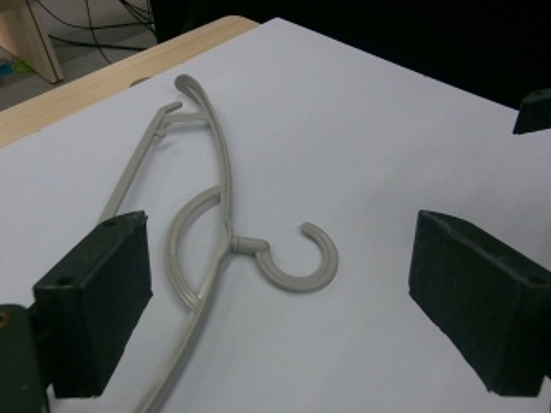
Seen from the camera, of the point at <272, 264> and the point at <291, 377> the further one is the point at <272, 264>.
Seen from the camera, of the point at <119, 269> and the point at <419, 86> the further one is the point at <419, 86>.
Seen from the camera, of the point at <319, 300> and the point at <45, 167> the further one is the point at <45, 167>.
